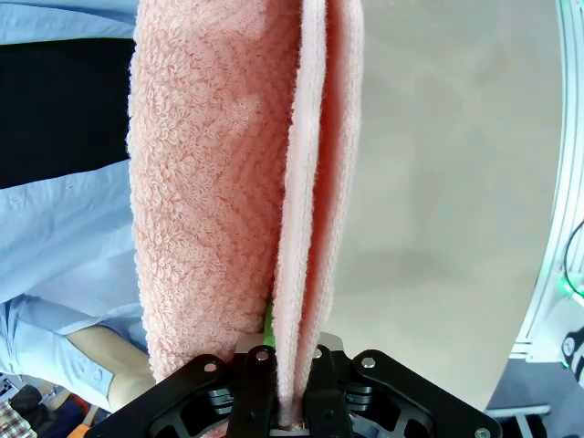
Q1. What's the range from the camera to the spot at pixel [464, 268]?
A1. 46.2 cm

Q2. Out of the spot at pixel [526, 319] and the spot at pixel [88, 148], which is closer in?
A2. the spot at pixel [88, 148]

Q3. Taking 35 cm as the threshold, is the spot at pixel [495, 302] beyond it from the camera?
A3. yes

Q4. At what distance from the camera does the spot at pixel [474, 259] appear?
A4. 45.5 cm

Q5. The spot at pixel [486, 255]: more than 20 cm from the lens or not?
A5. yes

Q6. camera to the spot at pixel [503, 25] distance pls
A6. 34.7 cm

